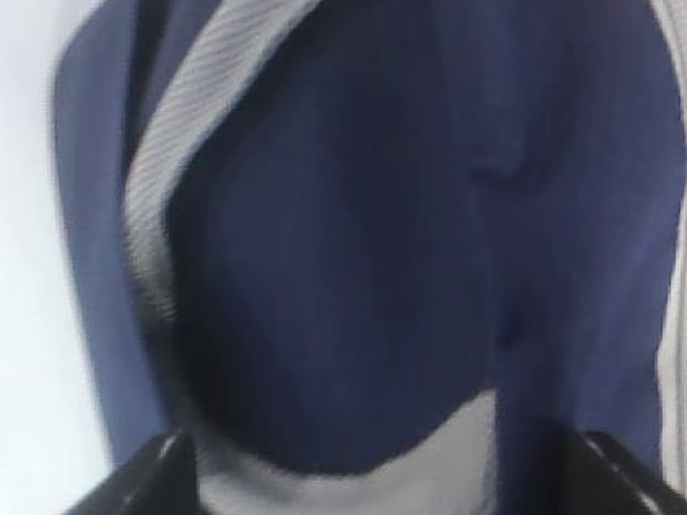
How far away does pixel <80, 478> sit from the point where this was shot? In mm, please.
317 mm

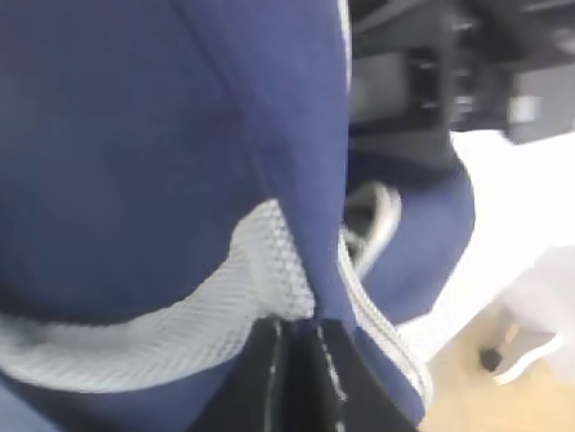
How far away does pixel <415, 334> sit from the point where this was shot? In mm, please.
414 mm

